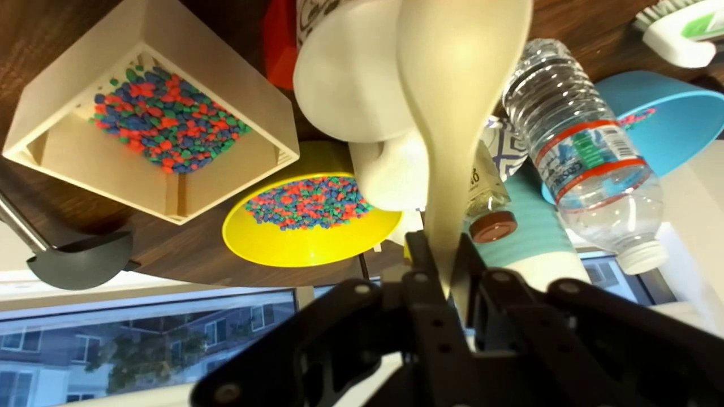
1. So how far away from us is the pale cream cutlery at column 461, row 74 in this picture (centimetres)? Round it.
Depth: 14 centimetres.
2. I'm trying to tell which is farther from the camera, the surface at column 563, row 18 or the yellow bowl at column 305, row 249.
That would be the yellow bowl at column 305, row 249.
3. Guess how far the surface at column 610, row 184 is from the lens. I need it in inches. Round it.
11 inches, roughly.
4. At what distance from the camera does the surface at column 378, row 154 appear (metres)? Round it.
Around 0.28 metres.
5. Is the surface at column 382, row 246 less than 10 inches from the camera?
No
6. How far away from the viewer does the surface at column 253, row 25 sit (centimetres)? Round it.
It's about 29 centimetres away.
